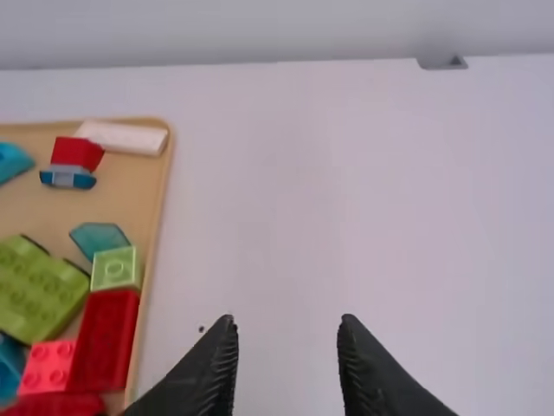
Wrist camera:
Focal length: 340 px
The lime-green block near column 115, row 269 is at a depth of 0.26 m.
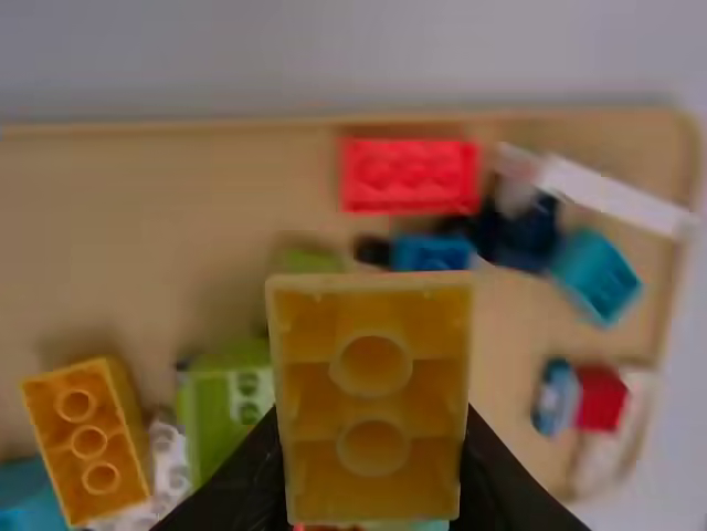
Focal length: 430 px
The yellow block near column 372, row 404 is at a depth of 0.08 m.
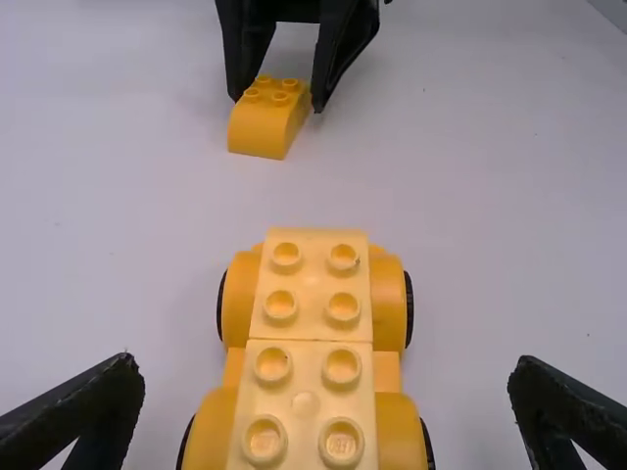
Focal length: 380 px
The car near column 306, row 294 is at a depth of 0.10 m.
